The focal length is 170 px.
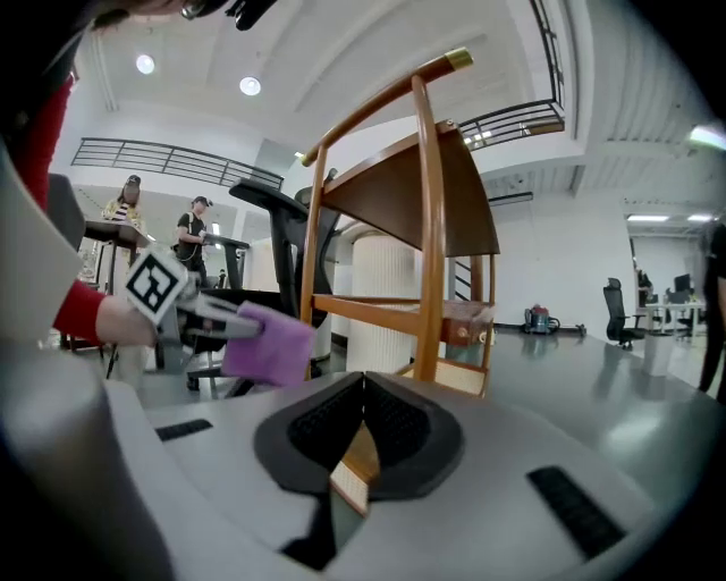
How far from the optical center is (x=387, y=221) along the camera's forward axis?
0.400 metres

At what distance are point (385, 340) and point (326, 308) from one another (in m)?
0.411

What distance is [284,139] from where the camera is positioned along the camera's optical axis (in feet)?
11.974

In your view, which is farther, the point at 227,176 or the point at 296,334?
the point at 227,176

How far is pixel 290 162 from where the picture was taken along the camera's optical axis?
4647mm

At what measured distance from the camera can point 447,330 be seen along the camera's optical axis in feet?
0.423

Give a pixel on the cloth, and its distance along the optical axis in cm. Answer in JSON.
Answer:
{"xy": [269, 344], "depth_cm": 22.7}

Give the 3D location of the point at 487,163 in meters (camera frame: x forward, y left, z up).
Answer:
(1.765, -1.700, 1.742)

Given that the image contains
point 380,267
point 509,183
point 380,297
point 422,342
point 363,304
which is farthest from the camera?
point 509,183

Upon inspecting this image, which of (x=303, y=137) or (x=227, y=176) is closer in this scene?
(x=227, y=176)

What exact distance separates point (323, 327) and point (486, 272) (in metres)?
3.085

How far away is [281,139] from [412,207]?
18.874 ft

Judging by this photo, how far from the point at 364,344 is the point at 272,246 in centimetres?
45.7

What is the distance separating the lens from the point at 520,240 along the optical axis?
7.744 feet

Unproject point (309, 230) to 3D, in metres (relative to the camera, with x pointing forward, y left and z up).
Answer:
(0.293, 0.101, 0.105)

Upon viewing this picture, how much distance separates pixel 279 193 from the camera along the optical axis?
0.368 meters

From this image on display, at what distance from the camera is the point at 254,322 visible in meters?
0.217

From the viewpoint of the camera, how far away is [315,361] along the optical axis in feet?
3.400

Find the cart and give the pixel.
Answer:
(420, 227)
